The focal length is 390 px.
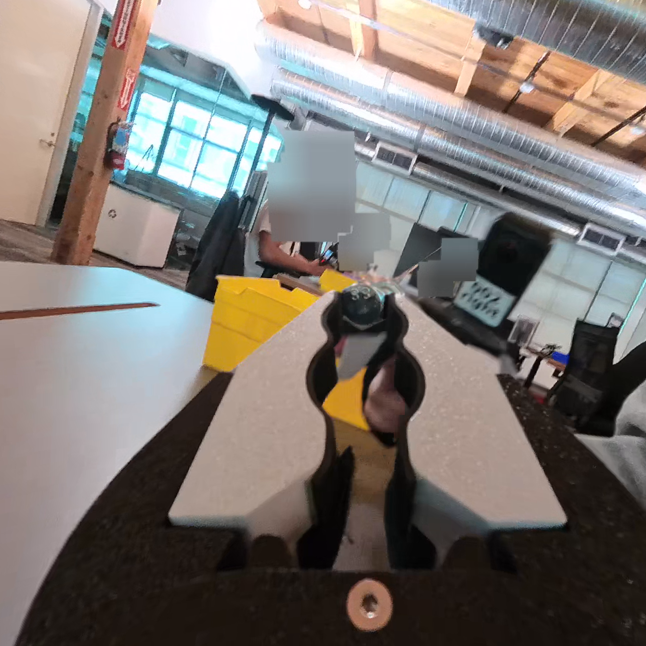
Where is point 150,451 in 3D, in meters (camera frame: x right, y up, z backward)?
(-0.032, -0.025, -0.078)

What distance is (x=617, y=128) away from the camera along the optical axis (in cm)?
404.1

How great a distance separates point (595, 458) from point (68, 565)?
0.090 m

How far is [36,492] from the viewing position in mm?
210

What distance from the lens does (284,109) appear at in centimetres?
341.6

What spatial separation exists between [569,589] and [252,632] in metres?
0.043

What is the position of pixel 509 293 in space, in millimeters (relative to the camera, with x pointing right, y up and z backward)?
(139, 20, -272)

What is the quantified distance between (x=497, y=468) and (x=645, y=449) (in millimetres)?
392

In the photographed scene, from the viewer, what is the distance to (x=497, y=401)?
82 mm

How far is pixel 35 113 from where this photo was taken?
4247 millimetres

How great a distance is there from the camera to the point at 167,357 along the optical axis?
0.443 meters

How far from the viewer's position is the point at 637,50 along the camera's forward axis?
2146 millimetres

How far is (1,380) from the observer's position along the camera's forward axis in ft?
0.983

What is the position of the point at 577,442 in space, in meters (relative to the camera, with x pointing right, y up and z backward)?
(0.051, -0.024, -0.071)

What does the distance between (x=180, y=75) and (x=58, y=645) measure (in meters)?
6.433

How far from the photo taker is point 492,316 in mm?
287

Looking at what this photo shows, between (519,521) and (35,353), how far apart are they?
40.1 cm
